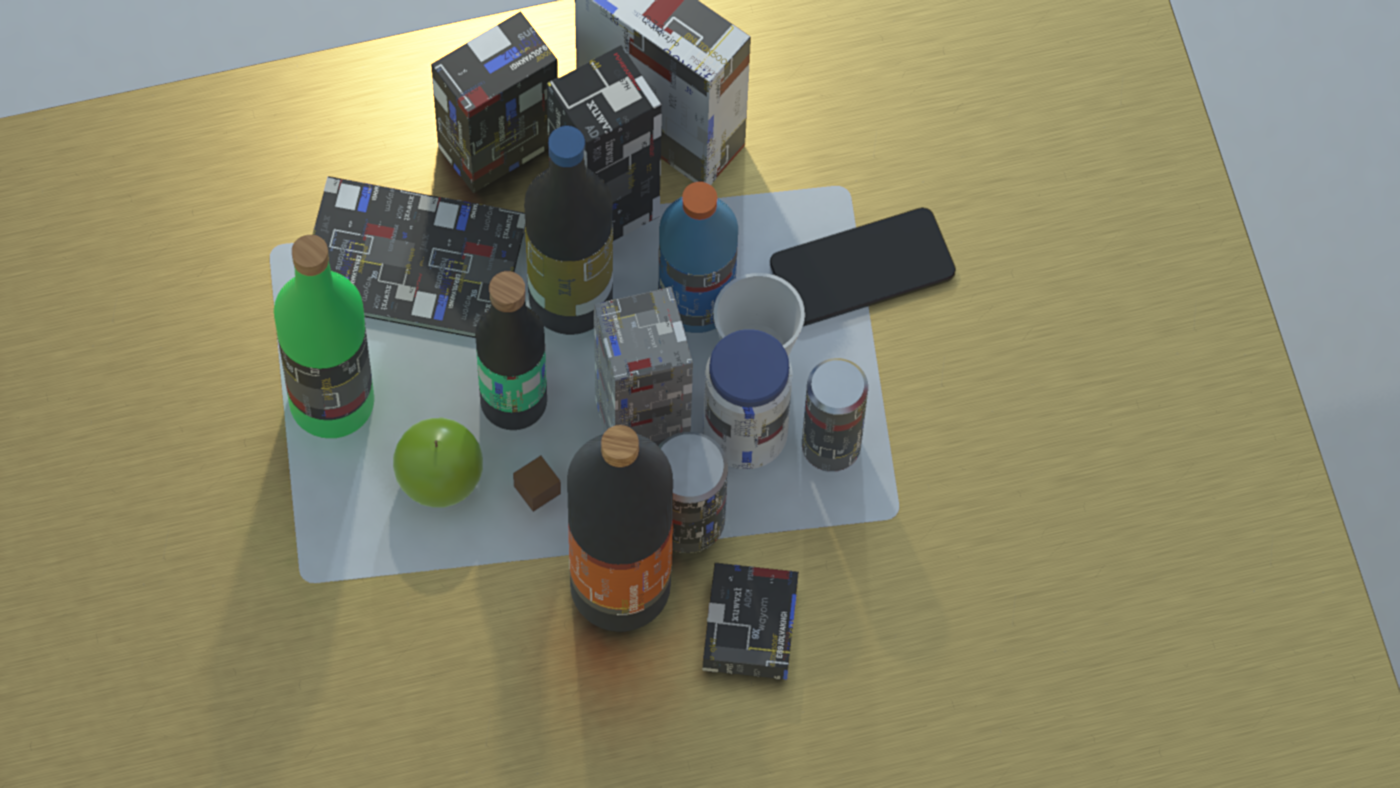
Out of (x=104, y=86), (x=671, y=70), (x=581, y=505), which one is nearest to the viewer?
(x=581, y=505)

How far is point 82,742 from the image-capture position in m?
3.78

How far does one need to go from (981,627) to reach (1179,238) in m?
0.42

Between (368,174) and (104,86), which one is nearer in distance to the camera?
(368,174)

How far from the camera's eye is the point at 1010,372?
3.93 meters

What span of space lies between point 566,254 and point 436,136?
0.940 ft

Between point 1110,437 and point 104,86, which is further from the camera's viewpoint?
point 104,86

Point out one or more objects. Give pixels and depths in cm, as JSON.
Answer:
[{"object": "box", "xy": [750, 620], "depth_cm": 380.0}, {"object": "phone", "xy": [866, 264], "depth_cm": 396.4}]

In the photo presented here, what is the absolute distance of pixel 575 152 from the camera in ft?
12.06

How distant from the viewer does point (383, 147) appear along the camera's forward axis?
4015 millimetres

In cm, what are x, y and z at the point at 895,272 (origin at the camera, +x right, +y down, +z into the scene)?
(17.6, -10.9, 396.1)

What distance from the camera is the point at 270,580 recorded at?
3.84 m

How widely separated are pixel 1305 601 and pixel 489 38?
2.855 ft

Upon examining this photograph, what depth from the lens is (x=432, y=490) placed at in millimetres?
3817

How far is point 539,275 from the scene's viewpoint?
3.85 meters

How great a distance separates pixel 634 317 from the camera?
146.76 inches

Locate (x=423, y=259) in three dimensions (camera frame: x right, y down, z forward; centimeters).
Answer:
(-24.8, -12.1, 395.6)

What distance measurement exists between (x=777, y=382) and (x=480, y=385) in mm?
275
